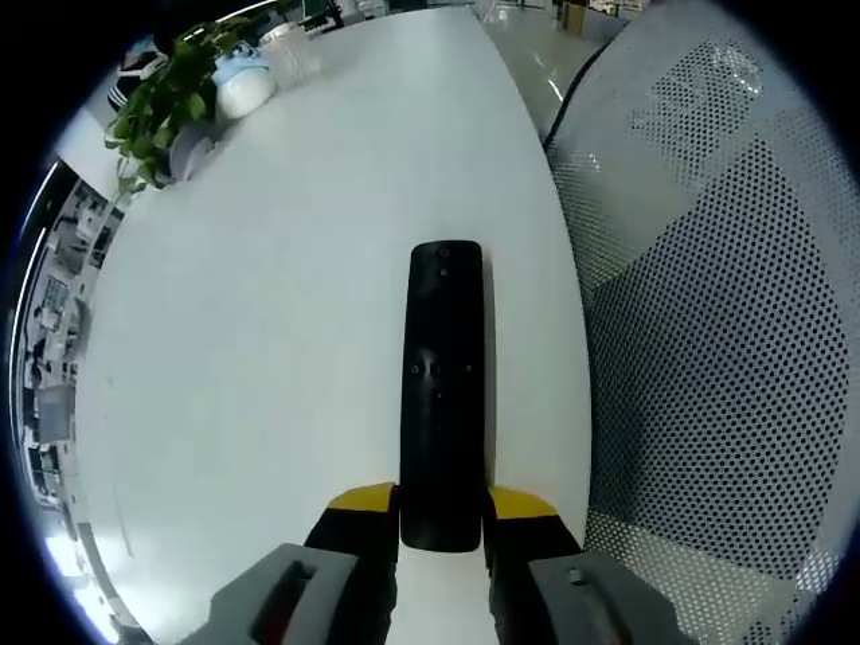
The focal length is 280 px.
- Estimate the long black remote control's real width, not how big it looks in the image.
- 3.4 cm.
